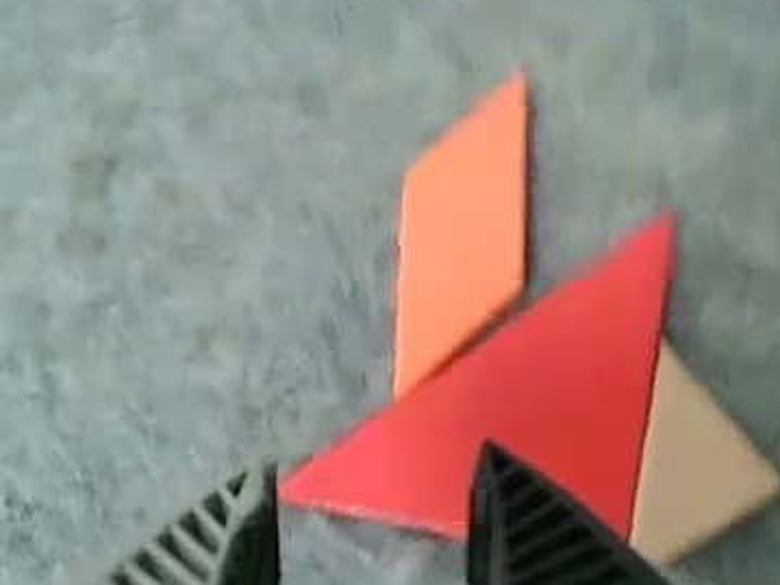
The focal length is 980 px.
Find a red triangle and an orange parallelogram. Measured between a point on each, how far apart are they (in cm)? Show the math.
Red triangle: at (546, 392), depth ~ 17.9 cm
Orange parallelogram: at (463, 235), depth ~ 18.7 cm
Difference in the image plane ~ 3.3 cm
Depth difference = 18.7 - 17.9 = 0.8 cm
Straight-line distance = sqrt(difference in the image plane**2 + depth difference**2) = sqrt(3.3**2 + 0.8**2) = 3.4 cm
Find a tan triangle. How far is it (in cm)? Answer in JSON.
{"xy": [698, 470], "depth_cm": 17.1}
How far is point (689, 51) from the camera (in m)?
0.185
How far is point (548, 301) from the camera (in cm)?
18.2
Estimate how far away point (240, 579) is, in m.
0.104
